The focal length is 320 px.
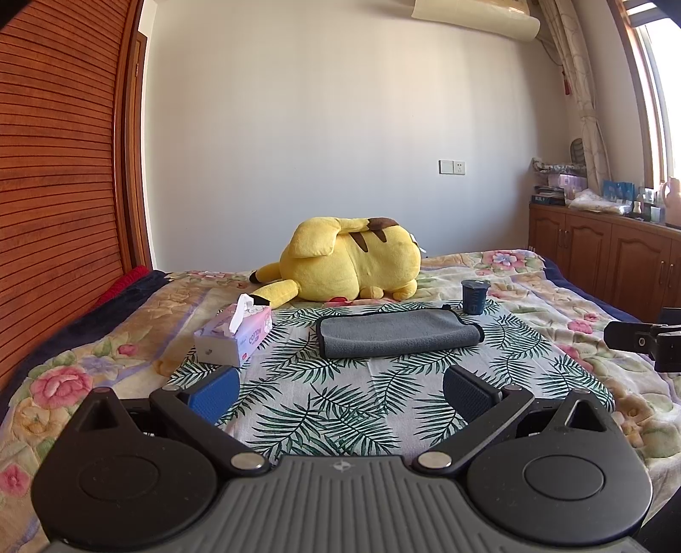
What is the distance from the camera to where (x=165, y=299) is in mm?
718

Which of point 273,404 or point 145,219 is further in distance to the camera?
point 145,219

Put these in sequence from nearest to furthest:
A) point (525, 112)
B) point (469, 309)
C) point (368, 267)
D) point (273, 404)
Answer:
point (273, 404) → point (469, 309) → point (368, 267) → point (525, 112)

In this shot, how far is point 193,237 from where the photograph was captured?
1683mm

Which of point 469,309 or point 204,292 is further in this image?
point 204,292

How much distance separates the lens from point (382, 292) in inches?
31.80

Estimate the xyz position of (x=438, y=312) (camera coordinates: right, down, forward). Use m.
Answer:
(0.190, 0.036, 0.622)

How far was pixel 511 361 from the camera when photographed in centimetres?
44.3

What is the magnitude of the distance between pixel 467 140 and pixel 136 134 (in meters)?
1.928

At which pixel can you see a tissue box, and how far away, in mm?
(233,340), 446 mm

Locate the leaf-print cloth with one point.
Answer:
(324, 409)

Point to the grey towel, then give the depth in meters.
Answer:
(397, 333), 0.535 meters

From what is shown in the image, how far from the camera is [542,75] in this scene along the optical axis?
4.631ft

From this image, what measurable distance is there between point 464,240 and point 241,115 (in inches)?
57.49

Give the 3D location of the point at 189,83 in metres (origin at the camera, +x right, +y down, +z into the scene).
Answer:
(-0.901, -1.233, 1.381)

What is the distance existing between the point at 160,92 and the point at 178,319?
165.0 centimetres

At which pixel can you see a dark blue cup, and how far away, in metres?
(473, 296), 0.619 metres

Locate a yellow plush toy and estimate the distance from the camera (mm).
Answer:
(353, 263), 784 mm

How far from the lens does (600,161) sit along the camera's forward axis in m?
1.221

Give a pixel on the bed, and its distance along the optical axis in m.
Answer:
(76, 366), 0.367 m

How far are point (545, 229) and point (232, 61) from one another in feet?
6.762

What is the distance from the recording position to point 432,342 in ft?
1.613

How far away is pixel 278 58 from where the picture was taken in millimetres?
1379
